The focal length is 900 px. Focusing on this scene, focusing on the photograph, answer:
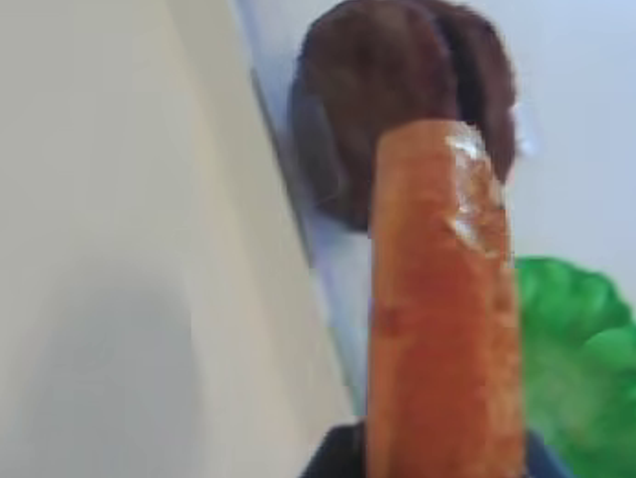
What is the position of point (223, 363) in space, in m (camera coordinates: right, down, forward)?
(-0.033, 0.044, 0.322)

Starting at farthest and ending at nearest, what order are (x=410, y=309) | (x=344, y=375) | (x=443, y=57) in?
(x=344, y=375) → (x=443, y=57) → (x=410, y=309)

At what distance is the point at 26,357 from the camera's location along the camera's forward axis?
0.28 m

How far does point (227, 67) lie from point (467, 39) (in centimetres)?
9.0

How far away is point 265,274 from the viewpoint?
1.101ft

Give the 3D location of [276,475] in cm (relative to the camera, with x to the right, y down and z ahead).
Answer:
(-1.4, 8.4, 32.4)

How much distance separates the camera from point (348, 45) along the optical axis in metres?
0.32

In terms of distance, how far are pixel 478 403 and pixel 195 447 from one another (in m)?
0.23

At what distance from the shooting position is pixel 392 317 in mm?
99

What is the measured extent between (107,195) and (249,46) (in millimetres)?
73

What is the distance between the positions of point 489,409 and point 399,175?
0.108 feet

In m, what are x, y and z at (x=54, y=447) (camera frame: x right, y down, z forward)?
(-0.078, 0.063, 0.282)

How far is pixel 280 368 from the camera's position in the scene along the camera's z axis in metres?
0.33

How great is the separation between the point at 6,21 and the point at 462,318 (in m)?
0.25

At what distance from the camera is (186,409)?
31.0 centimetres

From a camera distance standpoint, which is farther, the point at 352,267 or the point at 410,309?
the point at 352,267

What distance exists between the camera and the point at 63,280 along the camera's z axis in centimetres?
29.6

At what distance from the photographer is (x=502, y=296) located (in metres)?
0.10

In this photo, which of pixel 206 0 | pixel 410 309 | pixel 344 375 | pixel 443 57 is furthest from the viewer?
pixel 206 0

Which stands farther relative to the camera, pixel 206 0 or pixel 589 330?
pixel 206 0

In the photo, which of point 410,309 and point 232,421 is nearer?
point 410,309

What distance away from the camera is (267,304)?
0.34 meters

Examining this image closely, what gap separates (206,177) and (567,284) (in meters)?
0.14
